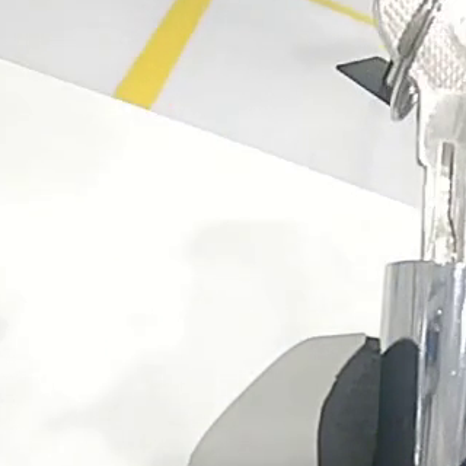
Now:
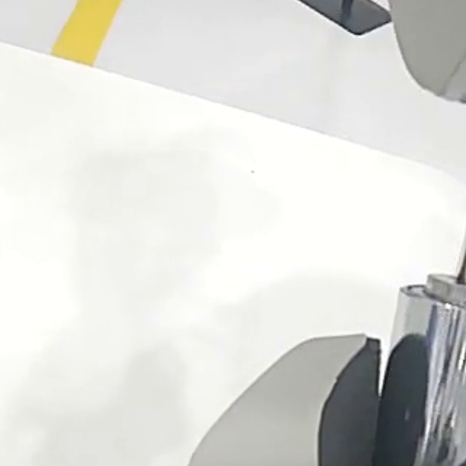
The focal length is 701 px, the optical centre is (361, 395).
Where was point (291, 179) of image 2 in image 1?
[340, 229]
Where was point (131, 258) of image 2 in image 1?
[191, 288]
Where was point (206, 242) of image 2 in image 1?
[259, 279]
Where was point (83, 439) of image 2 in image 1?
[139, 446]
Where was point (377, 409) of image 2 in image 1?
on the gripper
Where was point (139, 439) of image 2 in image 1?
[189, 451]
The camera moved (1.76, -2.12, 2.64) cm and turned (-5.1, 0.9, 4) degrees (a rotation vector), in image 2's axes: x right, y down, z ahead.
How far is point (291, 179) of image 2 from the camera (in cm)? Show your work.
Same point in image 1: (340, 229)
Lens distortion: small
With the camera's turn undone = (340, 229) rotated by (5.1, -0.9, -4) degrees = (314, 164)
Shift in x = 314 - 291 = 23 px
Pixels from centre = 314 - 361 = -47 px
Depth = (focal length * move right - pixels from centre * move ahead) / shift = (701 * 1.76 - (-47) * 2.64) / 23 = (1233.76 - (-124.08)) / 23 = 1357.84 / 23 = 59.0 cm
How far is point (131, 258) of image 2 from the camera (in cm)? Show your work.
Same point in image 1: (191, 288)
Lens distortion: small
With the camera's turn undone = (191, 288) rotated by (5.1, -0.9, -4) degrees = (167, 235)
Shift in x = 167 - 131 = 36 px
Pixels from centre = 167 - 361 = -194 px
Depth = (focal length * move right - pixels from centre * move ahead) / shift = (701 * 1.76 - (-194) * 2.64) / 36 = (1233.76 - (-512.16)) / 36 = 1745.92 / 36 = 48.5 cm
